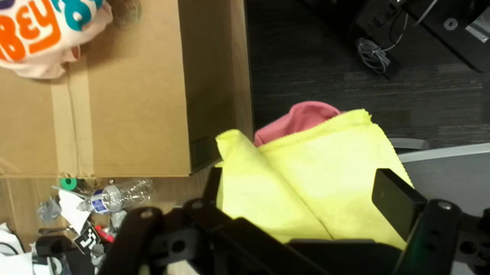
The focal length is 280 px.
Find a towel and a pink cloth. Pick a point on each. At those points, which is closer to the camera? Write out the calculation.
Towel: pixel (317, 168), depth ≈ 22.7 cm
Pink cloth: pixel (302, 120), depth ≈ 26.6 cm
Compare the depths: 22.7 < 26.6
Closer: towel
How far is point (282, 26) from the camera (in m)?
1.283
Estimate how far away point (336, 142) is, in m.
0.227
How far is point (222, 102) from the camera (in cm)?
54.0
